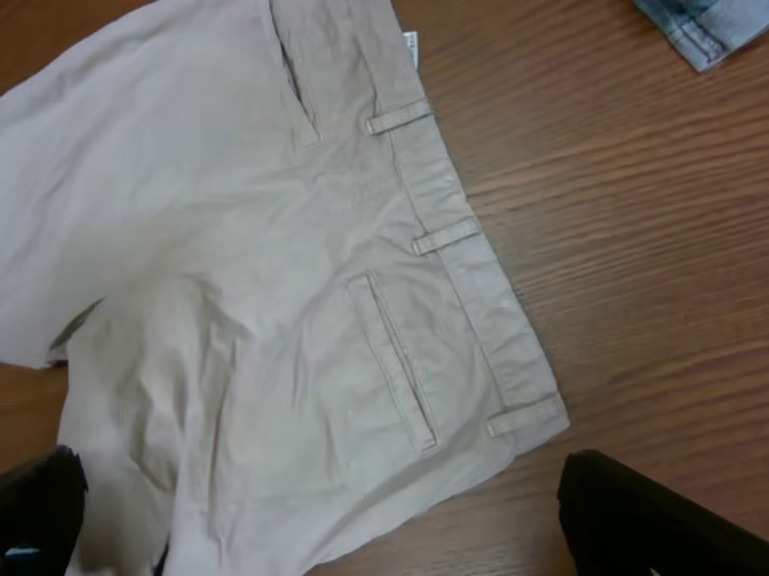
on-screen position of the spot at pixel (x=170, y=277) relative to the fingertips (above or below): above
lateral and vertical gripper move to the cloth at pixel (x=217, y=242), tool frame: left by 0.10m / down by 0.09m
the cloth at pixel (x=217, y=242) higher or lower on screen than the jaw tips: higher
